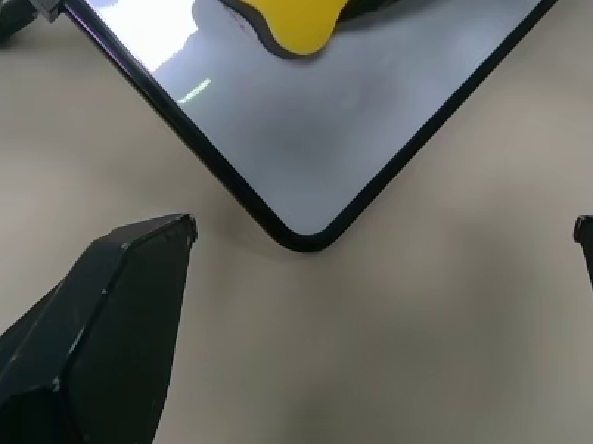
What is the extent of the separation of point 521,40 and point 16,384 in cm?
17.7

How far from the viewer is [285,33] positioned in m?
0.142

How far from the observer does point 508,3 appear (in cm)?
16.7

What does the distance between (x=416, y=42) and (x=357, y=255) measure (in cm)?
6.2

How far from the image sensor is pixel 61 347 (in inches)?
2.53

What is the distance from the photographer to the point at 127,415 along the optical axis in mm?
75

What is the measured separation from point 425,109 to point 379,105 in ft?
0.047

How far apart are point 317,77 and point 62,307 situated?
0.101 metres

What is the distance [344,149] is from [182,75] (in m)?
0.045

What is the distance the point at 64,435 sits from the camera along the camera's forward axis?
64 millimetres

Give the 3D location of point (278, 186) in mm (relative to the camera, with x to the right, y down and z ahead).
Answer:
(-4, -9, 148)

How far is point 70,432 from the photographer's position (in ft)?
0.209

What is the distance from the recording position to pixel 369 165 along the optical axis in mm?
156

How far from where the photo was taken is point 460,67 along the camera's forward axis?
0.537 feet

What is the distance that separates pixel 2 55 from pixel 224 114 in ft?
0.313

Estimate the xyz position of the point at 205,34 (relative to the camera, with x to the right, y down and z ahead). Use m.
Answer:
(-0.022, -0.047, 0.144)

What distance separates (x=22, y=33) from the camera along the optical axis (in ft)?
0.639

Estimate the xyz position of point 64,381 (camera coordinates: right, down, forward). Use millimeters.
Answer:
(-23, 16, 62)
